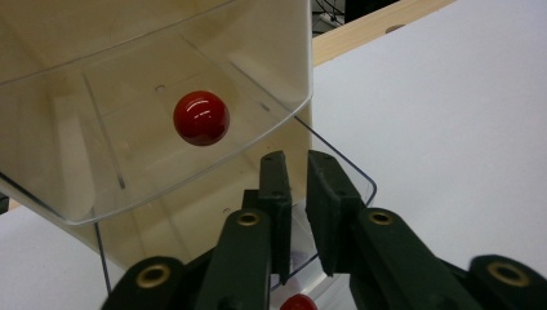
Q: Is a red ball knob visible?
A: yep
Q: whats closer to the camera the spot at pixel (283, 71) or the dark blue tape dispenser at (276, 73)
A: not in frame
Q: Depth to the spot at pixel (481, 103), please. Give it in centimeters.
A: 27.7 centimetres
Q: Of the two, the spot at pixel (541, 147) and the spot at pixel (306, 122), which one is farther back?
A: the spot at pixel (541, 147)
